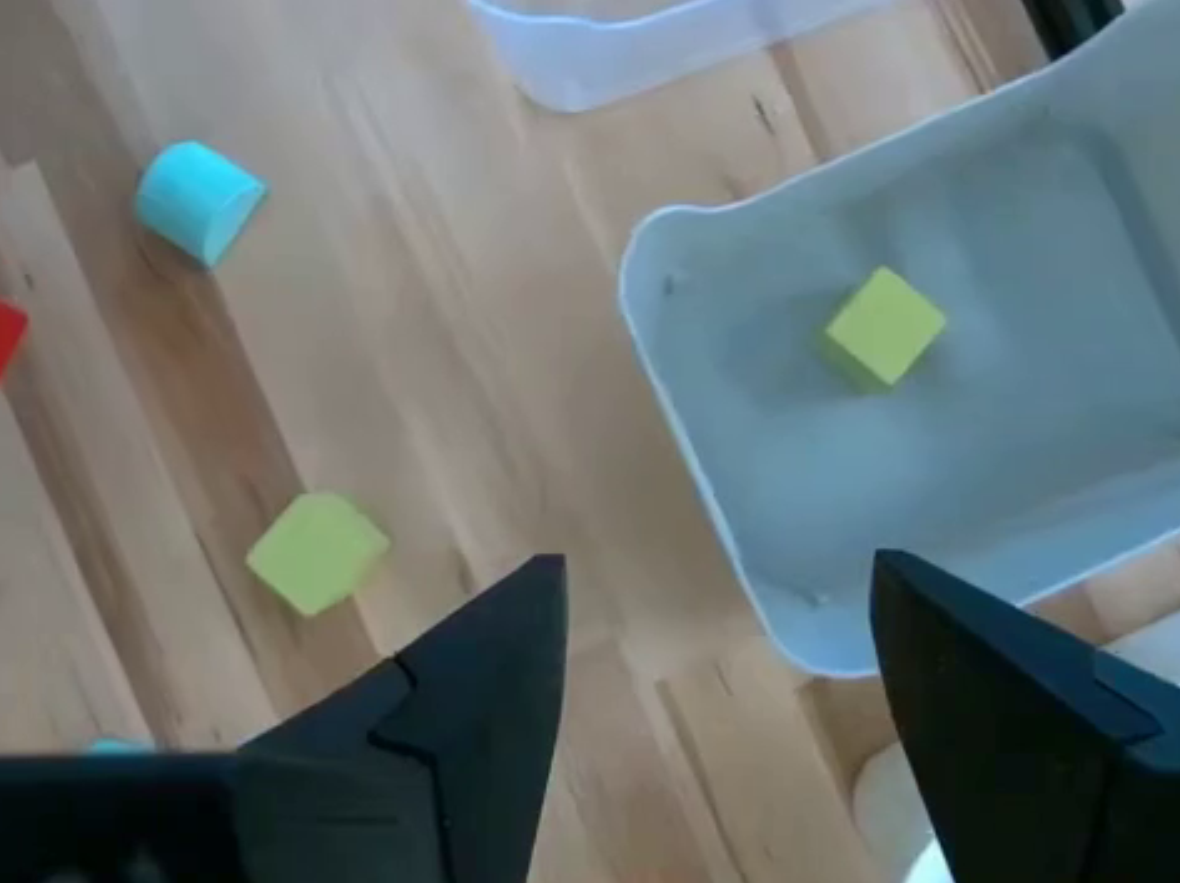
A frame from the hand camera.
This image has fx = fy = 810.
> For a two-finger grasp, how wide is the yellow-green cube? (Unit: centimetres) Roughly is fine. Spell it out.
Four centimetres
